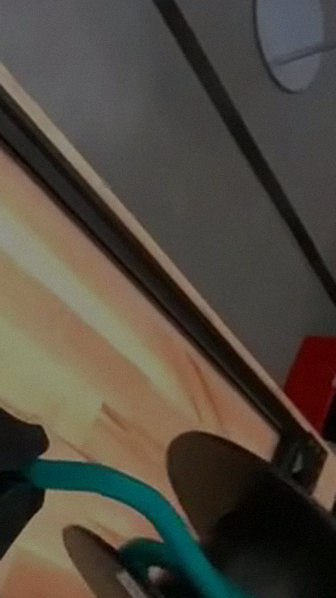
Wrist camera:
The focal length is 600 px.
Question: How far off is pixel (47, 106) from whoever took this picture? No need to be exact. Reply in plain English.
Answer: Close to 142 centimetres.

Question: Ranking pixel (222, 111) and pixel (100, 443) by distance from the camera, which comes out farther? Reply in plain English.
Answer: Pixel (222, 111), by depth.

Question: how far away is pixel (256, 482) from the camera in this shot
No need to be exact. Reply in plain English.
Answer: About 12 centimetres.

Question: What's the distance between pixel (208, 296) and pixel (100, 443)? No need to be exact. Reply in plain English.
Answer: Close to 140 centimetres.

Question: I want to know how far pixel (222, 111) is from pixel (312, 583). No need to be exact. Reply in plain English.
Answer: Close to 188 centimetres.

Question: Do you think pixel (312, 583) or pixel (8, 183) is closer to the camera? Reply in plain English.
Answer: The closer one is pixel (312, 583).

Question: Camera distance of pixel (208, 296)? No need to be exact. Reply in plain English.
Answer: Somewhere near 187 centimetres.

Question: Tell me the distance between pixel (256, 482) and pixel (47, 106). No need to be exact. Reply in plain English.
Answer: Roughly 141 centimetres in a straight line.

